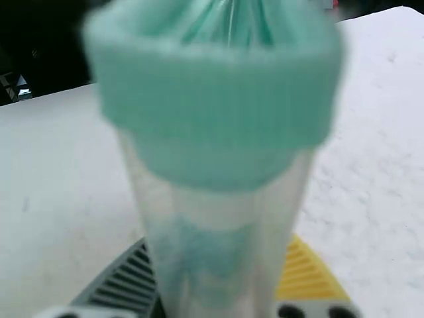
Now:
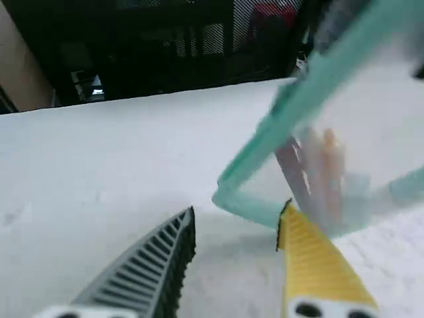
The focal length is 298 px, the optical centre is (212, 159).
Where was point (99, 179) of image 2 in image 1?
[30, 182]
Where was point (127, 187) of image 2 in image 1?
[62, 185]
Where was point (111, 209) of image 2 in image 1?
[47, 211]
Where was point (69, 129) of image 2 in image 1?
out of view
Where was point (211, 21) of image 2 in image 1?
out of view
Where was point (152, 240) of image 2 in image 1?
on the gripper
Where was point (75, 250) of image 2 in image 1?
[12, 262]
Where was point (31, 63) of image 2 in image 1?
out of view
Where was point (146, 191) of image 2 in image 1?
[84, 185]
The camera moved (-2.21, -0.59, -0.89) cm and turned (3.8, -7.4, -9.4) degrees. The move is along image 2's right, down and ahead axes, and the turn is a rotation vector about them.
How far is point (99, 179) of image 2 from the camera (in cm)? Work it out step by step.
Match in image 1: (30, 182)
Lens distortion: small
With the camera's turn undone = (30, 182) rotated by (-3.8, 7.4, 9.4) degrees = (76, 175)
Disparity in x = 76 - 99 = -23 px
Pixels from centre = 76 - 212 = -136 px
Depth = (focal length · move right - pixels from centre · move ahead) / disparity = (298 · (-2.21) - (-136) · (-0.89)) / (-23) = (-658.58 - 121.04) / (-23) = -779.62 / (-23) = 33.9 cm
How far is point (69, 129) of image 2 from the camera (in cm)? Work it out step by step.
Match in image 1: out of view, so can't triangulate
Estimated depth ≈ 41.5 cm
